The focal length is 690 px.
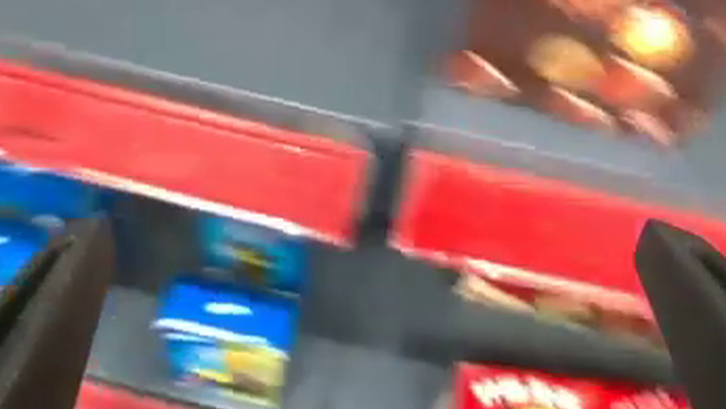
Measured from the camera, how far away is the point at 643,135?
25.5 cm

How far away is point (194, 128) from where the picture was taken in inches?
10.01

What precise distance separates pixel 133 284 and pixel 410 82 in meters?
0.455

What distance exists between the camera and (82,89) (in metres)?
0.252

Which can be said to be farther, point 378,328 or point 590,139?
point 378,328

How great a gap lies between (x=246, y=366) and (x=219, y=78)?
0.324m

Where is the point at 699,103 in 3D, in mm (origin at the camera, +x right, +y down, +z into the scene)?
(113, -34, 239)

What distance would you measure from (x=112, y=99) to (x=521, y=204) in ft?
0.508

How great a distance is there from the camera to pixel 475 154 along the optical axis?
25.1 centimetres

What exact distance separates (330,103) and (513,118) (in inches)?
2.63

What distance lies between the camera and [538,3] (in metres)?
0.224

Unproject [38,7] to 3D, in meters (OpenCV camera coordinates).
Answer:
(-0.123, -0.075, 0.260)

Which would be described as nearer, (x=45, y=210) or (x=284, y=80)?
(x=284, y=80)

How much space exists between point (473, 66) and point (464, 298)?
0.449 metres

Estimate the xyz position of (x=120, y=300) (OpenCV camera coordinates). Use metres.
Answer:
(-0.225, 0.090, 0.620)

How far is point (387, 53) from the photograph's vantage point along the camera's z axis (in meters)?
0.267

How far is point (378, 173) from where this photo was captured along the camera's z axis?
0.261m

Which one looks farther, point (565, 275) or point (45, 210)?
point (45, 210)

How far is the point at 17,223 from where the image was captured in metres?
0.523

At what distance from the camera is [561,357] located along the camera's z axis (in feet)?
2.122

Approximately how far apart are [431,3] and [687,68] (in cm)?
10.2
